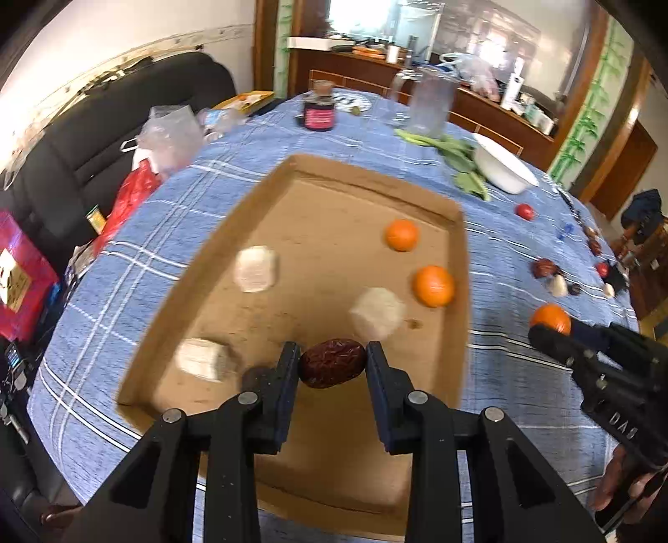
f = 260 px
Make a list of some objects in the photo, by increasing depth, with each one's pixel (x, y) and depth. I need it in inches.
1. beige round chunk: [204, 359]; 5.7 in
2. beige round chunk: [378, 312]; 6.8 in
3. beige round chunk: [254, 270]; 7.4 in
4. brown cardboard box: [337, 231]; 10.0 in
5. red cherry tomato: [524, 211]; 12.7 in
6. white bowl: [501, 168]; 12.8 in
7. clear glass pitcher: [432, 99]; 13.8 in
8. green leafy vegetable: [470, 182]; 14.0 in
9. dark glass jar: [319, 114]; 14.2 in
10. red plastic bag: [141, 182]; 19.6 in

